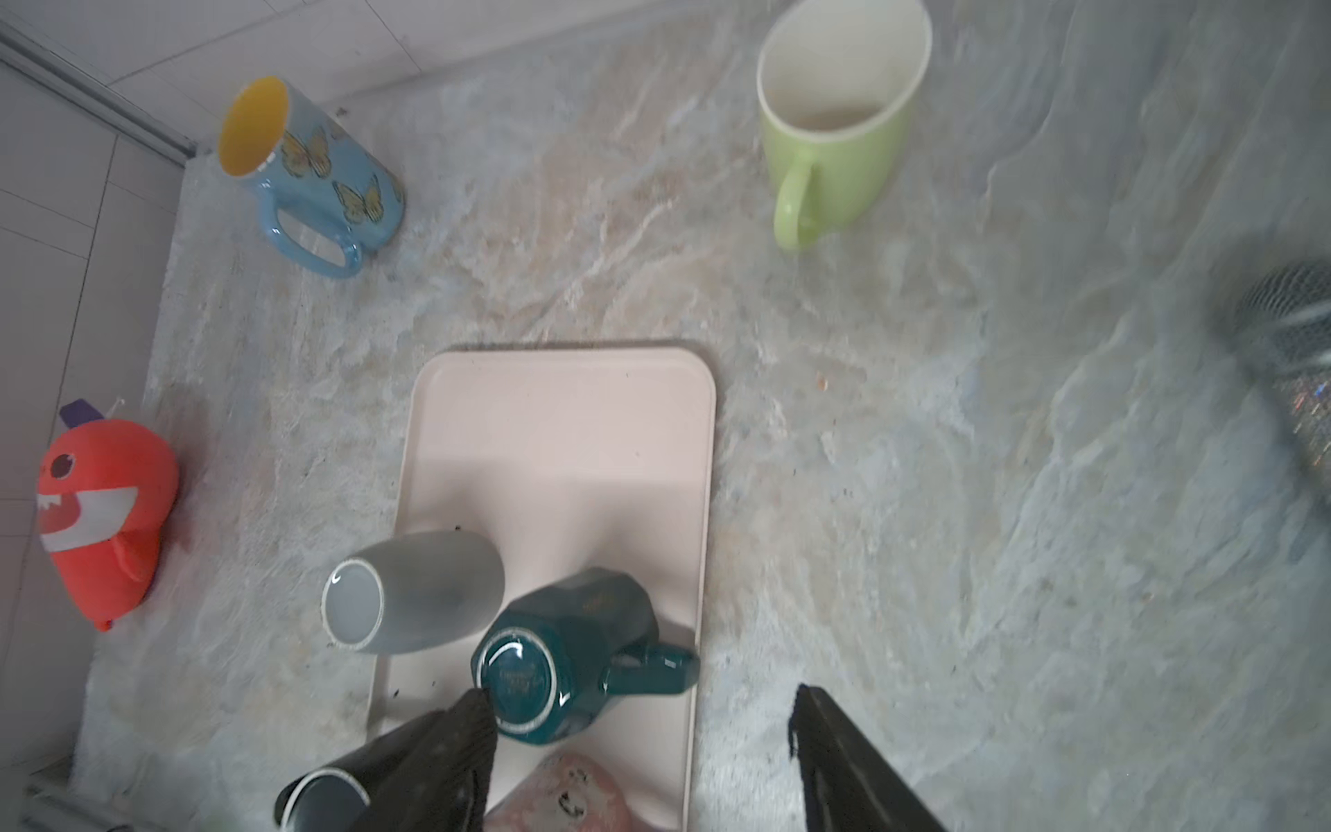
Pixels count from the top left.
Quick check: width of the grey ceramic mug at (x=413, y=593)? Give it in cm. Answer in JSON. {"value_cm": 7.3}
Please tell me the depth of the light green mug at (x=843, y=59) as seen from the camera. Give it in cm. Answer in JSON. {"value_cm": 26.3}
